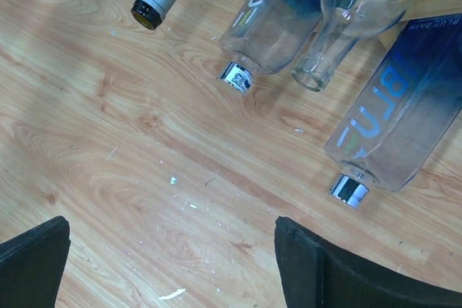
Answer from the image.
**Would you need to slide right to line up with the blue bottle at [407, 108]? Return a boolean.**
True

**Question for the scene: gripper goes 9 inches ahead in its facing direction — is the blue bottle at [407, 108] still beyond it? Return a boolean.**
False

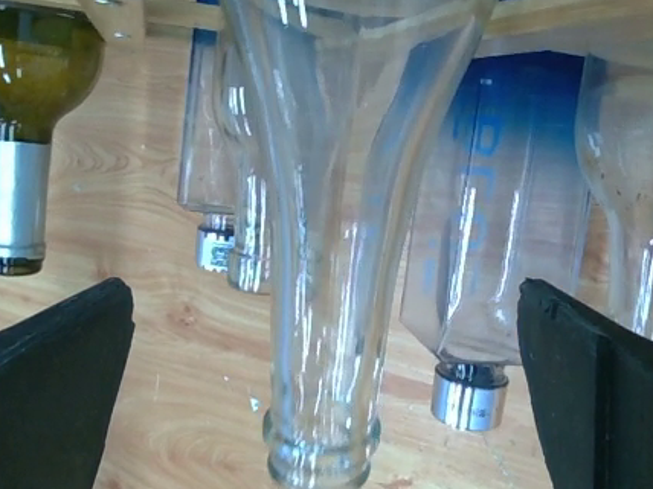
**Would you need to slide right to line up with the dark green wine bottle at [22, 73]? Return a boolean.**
False

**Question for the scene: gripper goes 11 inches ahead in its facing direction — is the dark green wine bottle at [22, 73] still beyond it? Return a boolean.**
False

